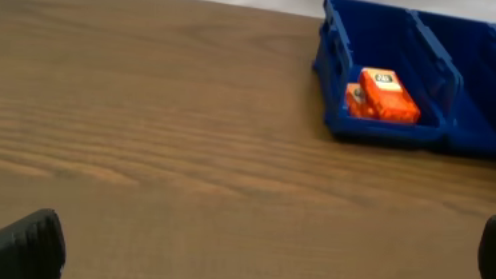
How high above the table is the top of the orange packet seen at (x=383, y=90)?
~0.051m.
